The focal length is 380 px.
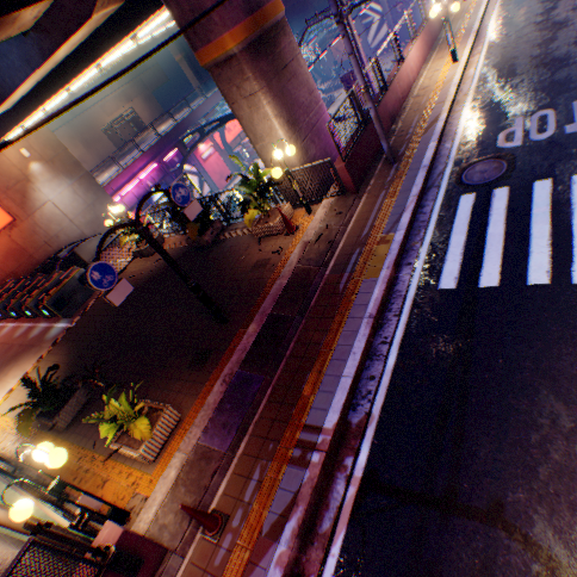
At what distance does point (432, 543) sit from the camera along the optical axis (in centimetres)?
458

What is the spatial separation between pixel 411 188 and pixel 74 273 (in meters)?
13.3

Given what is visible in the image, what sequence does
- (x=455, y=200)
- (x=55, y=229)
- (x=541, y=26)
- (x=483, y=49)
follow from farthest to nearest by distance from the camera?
1. (x=55, y=229)
2. (x=483, y=49)
3. (x=541, y=26)
4. (x=455, y=200)

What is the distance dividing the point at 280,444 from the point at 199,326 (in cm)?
466

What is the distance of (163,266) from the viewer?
1460 cm

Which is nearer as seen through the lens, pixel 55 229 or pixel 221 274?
pixel 221 274

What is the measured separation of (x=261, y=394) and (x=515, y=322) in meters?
4.76

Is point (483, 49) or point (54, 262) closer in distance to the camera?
point (483, 49)

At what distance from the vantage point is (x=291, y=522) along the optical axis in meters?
5.44

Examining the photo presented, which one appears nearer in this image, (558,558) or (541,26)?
(558,558)

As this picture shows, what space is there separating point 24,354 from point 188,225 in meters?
8.46

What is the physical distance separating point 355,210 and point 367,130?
10.3ft

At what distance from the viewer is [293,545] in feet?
17.2

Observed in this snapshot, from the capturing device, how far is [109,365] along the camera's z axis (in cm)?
1120

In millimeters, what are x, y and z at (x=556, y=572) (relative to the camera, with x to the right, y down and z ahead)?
(2832, 3002, 3827)

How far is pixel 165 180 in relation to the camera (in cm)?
3329

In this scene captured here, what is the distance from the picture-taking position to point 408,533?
4780 mm

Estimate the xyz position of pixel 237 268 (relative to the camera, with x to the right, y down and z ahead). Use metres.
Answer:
(-1.47, -0.58, 11.49)

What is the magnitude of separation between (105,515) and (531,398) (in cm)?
698

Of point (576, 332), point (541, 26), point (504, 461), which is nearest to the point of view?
point (504, 461)

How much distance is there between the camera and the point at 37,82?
1502cm

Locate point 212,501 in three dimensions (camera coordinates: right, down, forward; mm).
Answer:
(-1246, 3560, 6398)

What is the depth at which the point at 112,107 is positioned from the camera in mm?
52234
